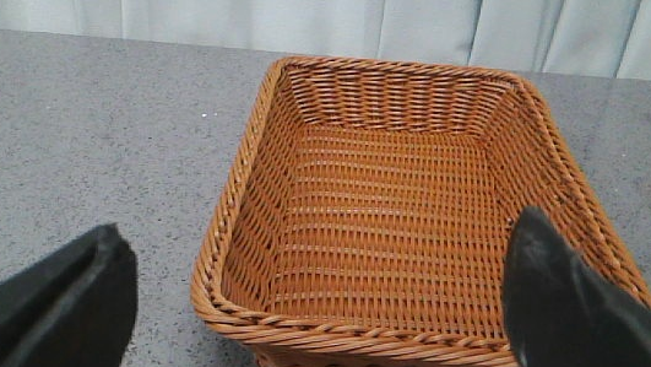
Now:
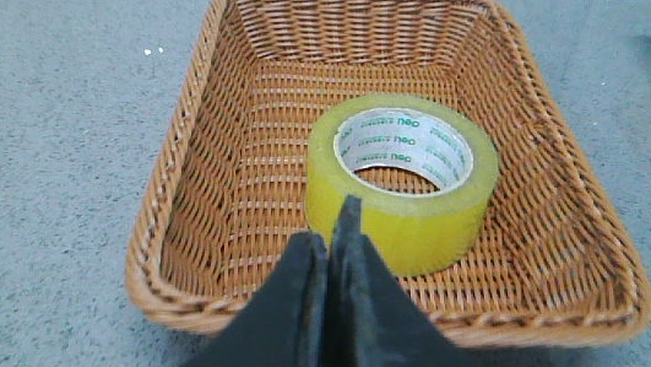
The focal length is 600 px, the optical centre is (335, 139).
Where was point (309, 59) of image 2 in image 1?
[350, 125]
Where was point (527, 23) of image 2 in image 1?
[552, 101]
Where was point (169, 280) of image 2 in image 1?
[228, 299]
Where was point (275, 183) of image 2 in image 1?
[318, 230]
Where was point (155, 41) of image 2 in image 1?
[210, 106]
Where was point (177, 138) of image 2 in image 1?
[236, 181]
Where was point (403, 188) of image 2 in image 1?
[436, 239]
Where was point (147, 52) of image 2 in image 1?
[204, 115]
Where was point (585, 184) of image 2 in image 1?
[605, 237]
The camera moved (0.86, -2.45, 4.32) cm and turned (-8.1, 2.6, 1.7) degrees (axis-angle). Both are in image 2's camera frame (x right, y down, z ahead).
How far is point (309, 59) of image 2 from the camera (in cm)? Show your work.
Same point in image 1: (350, 125)
Lens distortion: small
Without the rotation = (350, 125) rotated by (8.1, -2.6, -1.7) degrees = (321, 39)
Parallax in y = 39 − 59 = -20 px
Pixels from centre = 39 − 139 = -100 px
Depth = (focal length × move down − pixels from centre × move ahead) ÷ parallax = (600 × (-2.45) − (-100) × 4.32) ÷ (-20) = (-1470 − (-432)) ÷ (-20) = -1038 ÷ (-20) = 51.9 cm
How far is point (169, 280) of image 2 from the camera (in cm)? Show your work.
Same point in image 1: (228, 299)
Lens distortion: small
Without the rotation = (228, 299) rotated by (8.1, -2.6, -1.7) degrees = (206, 215)
Parallax in y = 215 − 280 = -65 px
Pixels from centre = 215 − 139 = 76 px
Depth = (focal length × move down − pixels from centre × move ahead) ÷ parallax = (600 × (-2.45) − 76 × 4.32) ÷ (-65) = (-1470 − 328.32) ÷ (-65) = -1798.32 ÷ (-65) = 27.7 cm
